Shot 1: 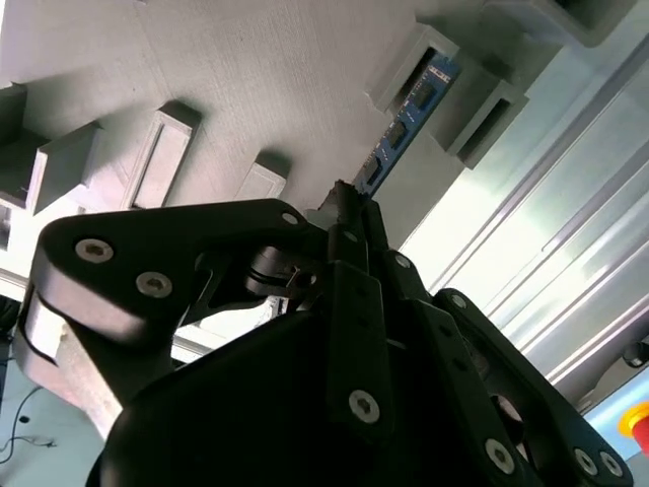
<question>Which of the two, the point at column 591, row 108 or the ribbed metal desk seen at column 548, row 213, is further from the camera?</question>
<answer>ribbed metal desk seen at column 548, row 213</answer>
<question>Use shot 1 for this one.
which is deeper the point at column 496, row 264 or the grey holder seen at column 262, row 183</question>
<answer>point at column 496, row 264</answer>
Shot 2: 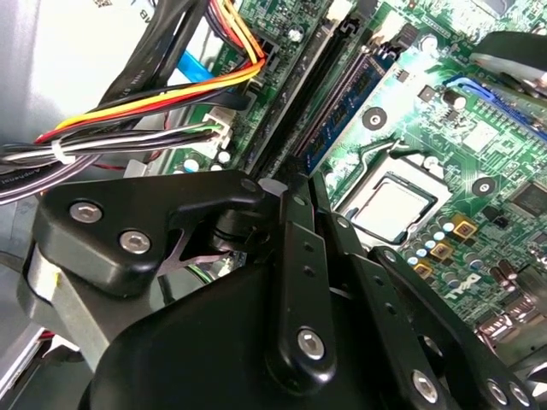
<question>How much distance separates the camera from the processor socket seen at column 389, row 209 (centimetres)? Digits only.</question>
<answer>19</answer>
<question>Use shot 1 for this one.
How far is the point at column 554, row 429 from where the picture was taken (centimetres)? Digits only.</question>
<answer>9</answer>
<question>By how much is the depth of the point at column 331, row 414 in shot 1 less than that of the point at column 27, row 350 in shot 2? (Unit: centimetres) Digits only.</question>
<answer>11</answer>
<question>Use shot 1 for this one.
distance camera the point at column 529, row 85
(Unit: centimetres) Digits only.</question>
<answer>18</answer>
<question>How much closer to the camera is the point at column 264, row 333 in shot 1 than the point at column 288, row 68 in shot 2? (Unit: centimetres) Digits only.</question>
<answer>7</answer>
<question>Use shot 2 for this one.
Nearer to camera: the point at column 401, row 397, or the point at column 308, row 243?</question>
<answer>point at column 401, row 397</answer>
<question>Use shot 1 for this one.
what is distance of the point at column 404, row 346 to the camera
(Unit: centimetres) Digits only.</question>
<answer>10</answer>
